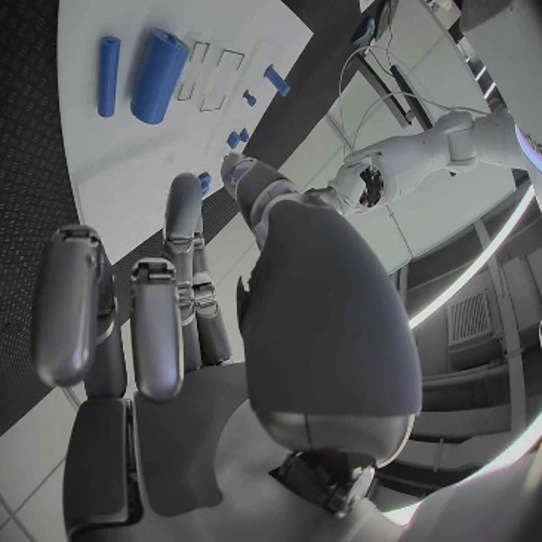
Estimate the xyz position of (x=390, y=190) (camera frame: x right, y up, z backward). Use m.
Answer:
(0.273, 0.137, -0.395)

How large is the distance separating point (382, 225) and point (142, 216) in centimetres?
172.4

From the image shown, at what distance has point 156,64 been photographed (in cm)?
9.2

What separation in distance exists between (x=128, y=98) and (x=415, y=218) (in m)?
1.859

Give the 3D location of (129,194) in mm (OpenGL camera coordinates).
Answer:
(-183, 78, -206)

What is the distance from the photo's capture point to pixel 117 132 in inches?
4.98

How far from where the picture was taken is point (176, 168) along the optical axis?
26.6cm

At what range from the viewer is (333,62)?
1.628 ft

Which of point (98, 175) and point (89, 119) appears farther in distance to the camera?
point (98, 175)

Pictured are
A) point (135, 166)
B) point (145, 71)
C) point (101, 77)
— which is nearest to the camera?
point (101, 77)

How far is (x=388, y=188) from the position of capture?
39.4 cm

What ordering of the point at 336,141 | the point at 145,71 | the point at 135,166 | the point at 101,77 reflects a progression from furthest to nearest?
the point at 336,141
the point at 135,166
the point at 145,71
the point at 101,77

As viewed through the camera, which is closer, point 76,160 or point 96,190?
point 76,160

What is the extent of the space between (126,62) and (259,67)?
208 mm

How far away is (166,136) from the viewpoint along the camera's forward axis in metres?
0.193

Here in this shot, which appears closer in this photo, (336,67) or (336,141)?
(336,67)

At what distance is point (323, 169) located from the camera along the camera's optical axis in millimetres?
1684

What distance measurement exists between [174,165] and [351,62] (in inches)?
37.18

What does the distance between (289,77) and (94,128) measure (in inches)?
15.54

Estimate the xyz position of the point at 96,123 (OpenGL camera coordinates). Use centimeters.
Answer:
(-13.9, 9.5, -10.1)

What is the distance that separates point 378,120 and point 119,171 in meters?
1.681

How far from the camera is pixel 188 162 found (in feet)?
0.925

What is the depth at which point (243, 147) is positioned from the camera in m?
0.442
